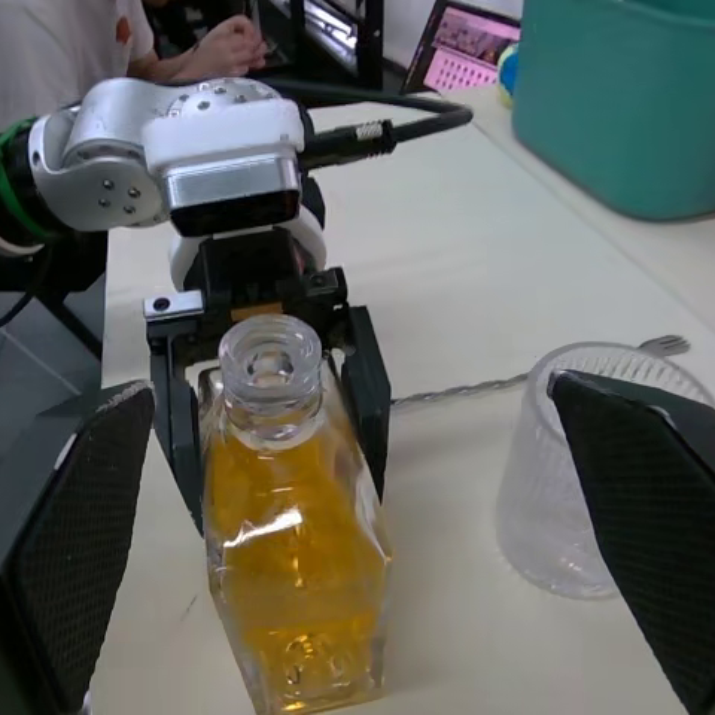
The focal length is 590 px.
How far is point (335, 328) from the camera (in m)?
0.23
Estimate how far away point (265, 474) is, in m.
0.17
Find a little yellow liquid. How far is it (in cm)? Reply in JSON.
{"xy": [300, 554], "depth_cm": 16.5}
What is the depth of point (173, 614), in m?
0.27
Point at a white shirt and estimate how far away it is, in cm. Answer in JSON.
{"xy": [2, 63], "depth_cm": 84.3}
